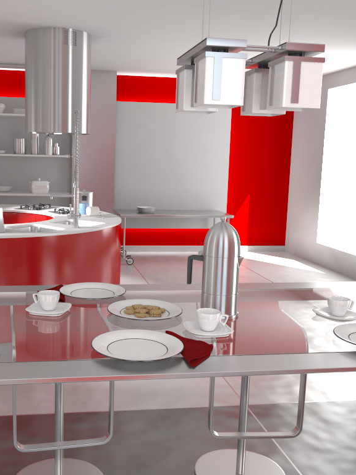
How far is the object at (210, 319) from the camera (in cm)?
141.6
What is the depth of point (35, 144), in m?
7.173
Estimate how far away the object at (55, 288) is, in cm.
176.4
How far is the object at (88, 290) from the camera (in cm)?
177.8
